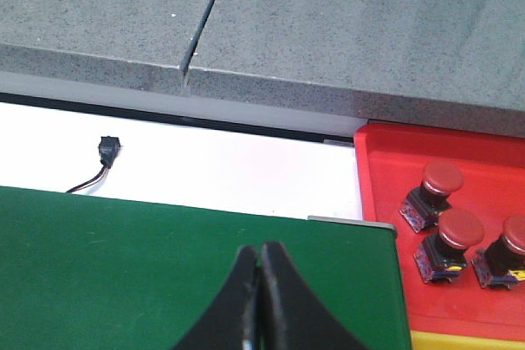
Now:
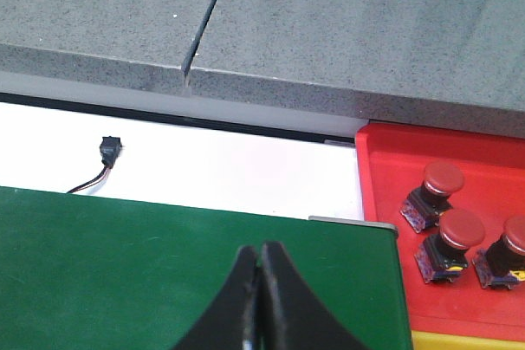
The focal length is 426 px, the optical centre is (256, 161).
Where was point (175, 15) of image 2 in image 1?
[173, 14]
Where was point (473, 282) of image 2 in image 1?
[472, 282]
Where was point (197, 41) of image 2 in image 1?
[195, 40]
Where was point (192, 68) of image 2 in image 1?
[191, 67]
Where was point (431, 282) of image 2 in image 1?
[431, 282]
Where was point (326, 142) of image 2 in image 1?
[325, 142]
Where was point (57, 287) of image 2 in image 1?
[55, 287]
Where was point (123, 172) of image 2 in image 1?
[122, 172]
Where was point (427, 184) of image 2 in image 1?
[426, 184]
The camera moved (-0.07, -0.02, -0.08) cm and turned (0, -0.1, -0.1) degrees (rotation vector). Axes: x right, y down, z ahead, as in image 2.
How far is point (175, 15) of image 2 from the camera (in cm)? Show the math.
Match in image 1: (173, 14)
Lens distortion: small
With the camera's turn undone = (173, 14) rotated by (0, 0.1, 0.1) degrees = (174, 14)
Parallax in x = 174 - 175 = -1 px, too small to triangulate
Depth by eye ≈ 54.8 cm
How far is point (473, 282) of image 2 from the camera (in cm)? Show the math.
Match in image 1: (472, 282)
Lens distortion: small
With the camera's turn undone = (472, 282) rotated by (0, 0.1, 0.1) degrees = (473, 282)
Parallax in x = 473 - 473 = 0 px, too small to triangulate
Depth by eye ≈ 41.6 cm
